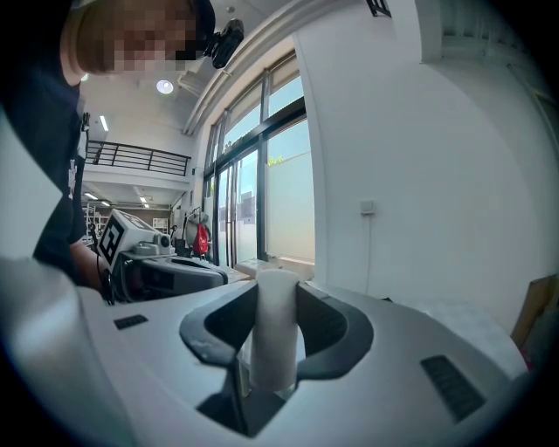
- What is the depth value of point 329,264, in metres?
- 0.90 m.
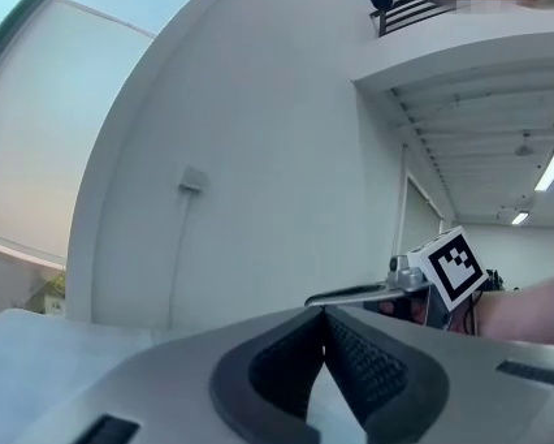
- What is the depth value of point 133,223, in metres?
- 0.64 m.
